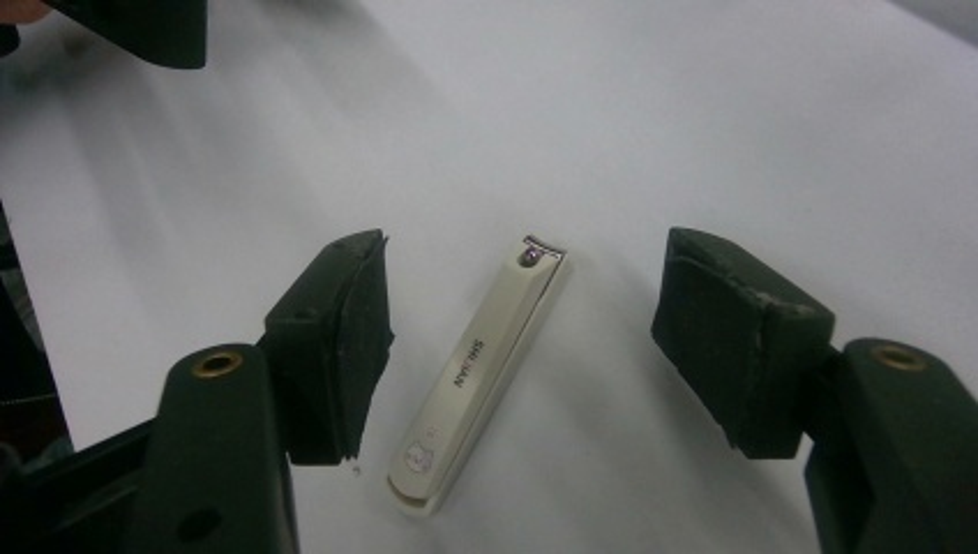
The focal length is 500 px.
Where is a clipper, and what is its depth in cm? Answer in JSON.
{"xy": [432, 453], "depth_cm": 11.3}
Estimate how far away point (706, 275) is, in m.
0.081
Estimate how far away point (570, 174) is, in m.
0.135
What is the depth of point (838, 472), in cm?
6.4
